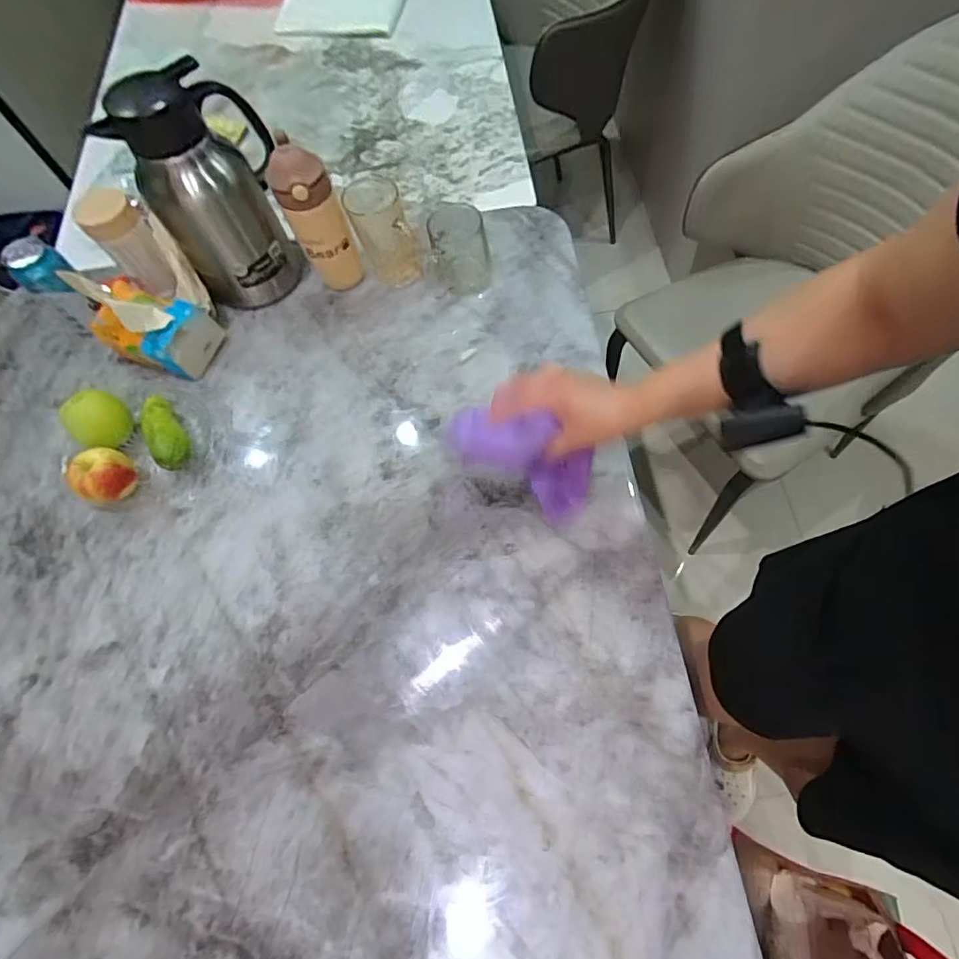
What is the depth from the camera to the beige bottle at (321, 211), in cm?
72.1
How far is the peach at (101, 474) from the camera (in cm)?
64.4
